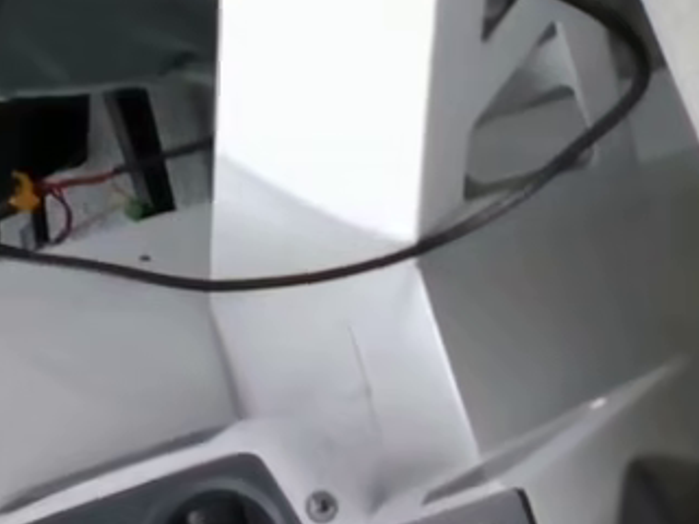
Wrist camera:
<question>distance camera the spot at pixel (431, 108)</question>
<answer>0.607 m</answer>
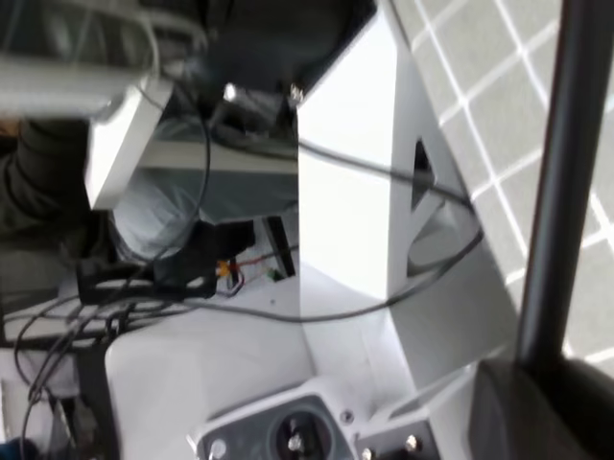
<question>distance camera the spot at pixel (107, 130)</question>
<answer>1.434 m</answer>
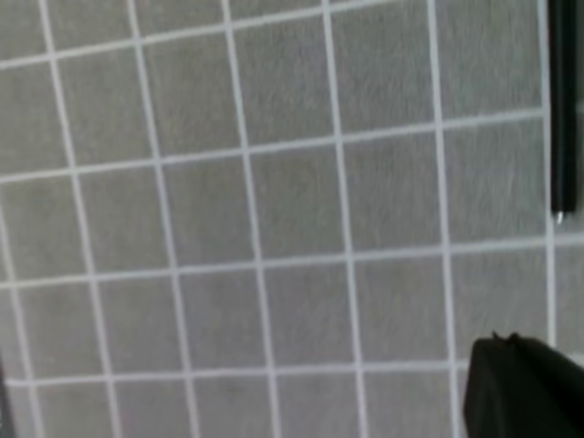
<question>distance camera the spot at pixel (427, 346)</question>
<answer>0.282 m</answer>
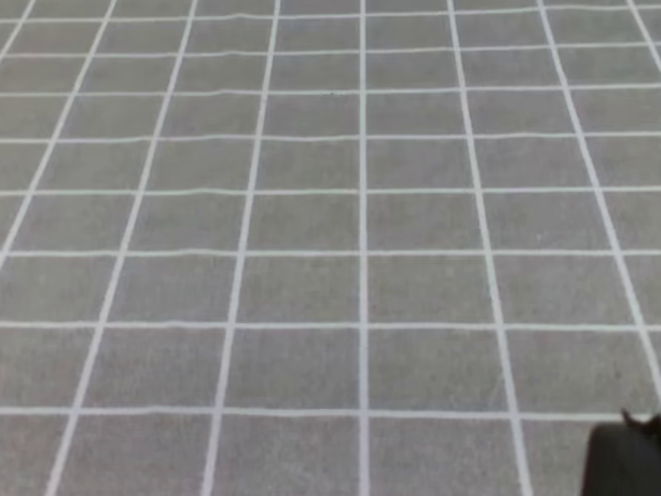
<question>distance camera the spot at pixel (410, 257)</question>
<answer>0.362 m</answer>
